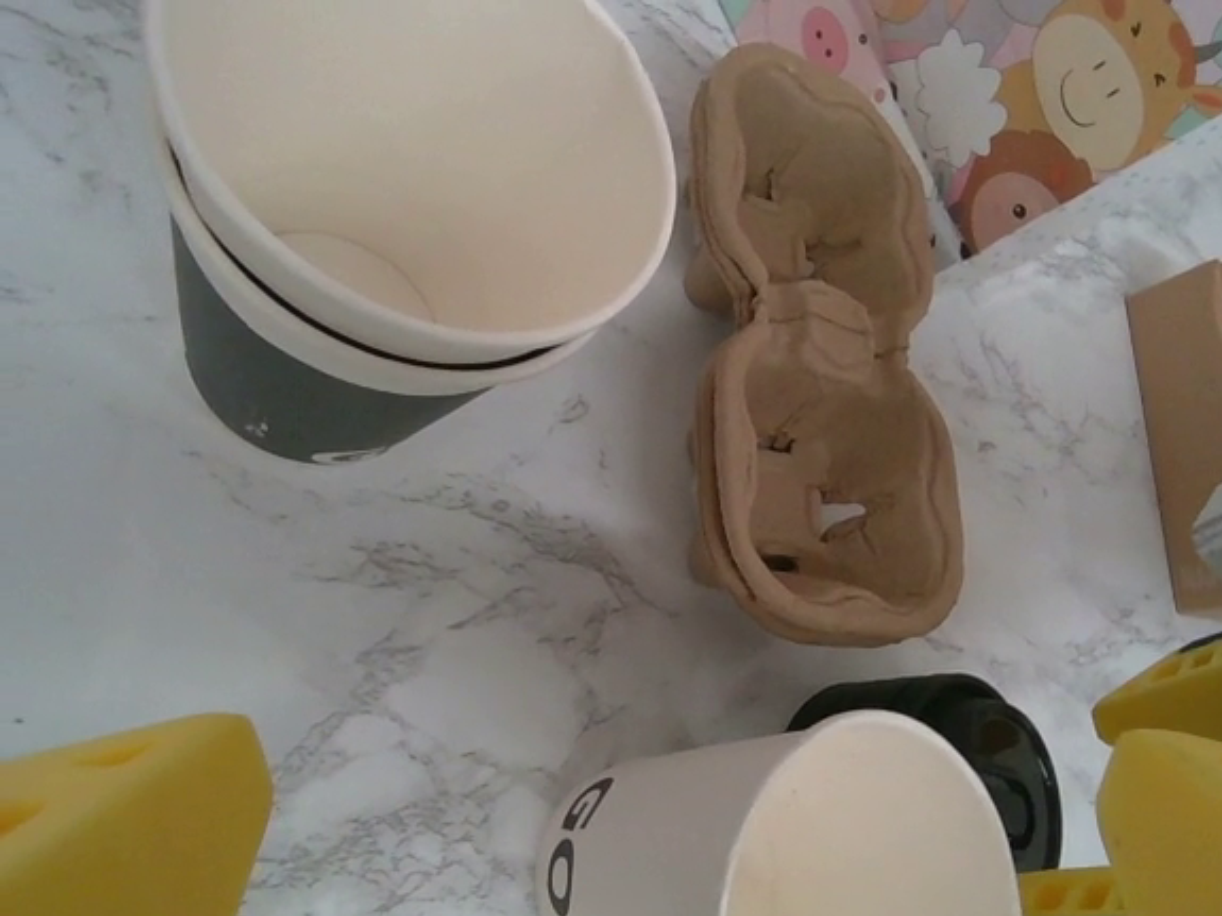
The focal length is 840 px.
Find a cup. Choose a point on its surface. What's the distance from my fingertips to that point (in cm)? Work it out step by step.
Where the fingertips would meet: at (685, 766), depth ≈ 9.5 cm
Cup: at (819, 872), depth ≈ 23.5 cm
Forward = object depth − fingertip depth = 23.5 − 9.5 = 14.0 cm
Right of the fingertips ≈ 3.9 cm
Down from the fingertips ≈ 7.4 cm
Total distance = √(forward² + right² + down²) = √(14.0² + 3.9² + 7.4²) = 16.3 cm
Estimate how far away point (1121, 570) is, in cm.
45.3
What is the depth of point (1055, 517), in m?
0.43
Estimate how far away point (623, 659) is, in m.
0.27
